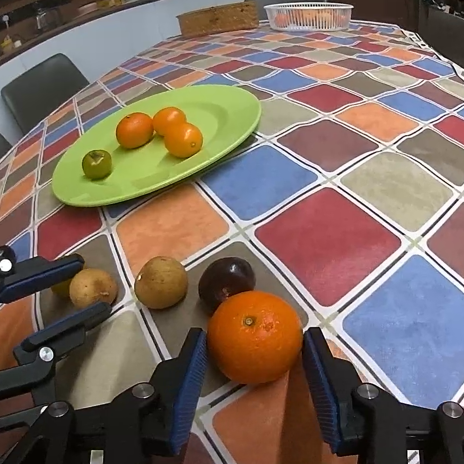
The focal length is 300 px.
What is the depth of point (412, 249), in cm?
15.6
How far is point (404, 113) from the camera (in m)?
0.260
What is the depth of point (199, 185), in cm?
21.5
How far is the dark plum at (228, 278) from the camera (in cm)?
14.0
